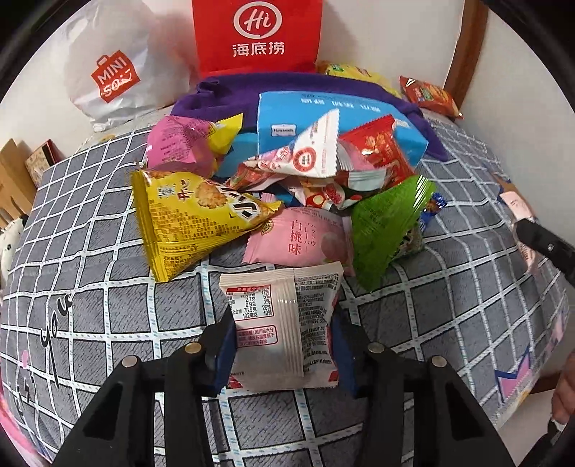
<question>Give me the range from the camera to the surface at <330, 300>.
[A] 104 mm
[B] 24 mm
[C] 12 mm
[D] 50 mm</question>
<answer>A</answer>
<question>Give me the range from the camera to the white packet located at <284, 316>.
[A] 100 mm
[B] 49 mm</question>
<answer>A</answer>
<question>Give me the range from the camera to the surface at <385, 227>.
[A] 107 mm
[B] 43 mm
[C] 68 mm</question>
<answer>A</answer>
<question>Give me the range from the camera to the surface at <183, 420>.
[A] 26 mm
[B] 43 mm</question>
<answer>B</answer>
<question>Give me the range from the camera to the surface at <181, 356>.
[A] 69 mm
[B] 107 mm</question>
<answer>A</answer>
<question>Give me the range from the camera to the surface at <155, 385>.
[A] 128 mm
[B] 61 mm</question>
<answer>B</answer>
